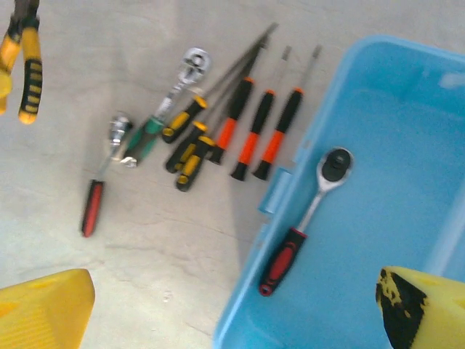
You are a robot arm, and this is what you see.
(1) What horizontal direction, left or right, takes the screwdrivers @ column 256, row 126 to the blue case @ column 392, row 110 in this picture? Answer in JSON.
Solution: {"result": "right"}
(2) On which side of the red-handled ratchet @ column 305, row 218 do the gripper's jaws appear in the photo, left or right? Answer in JSON.
Solution: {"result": "left"}
(3) To steer the gripper toward the blue case @ column 392, row 110, which vertical direction in the image is correct? Answer in JSON.
Solution: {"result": "up"}
(4) To bring the red-handled ratchet @ column 305, row 218 over to the blue case @ column 392, row 110, does the robot need to move it down or up in the image? Answer in JSON.
Solution: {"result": "up"}
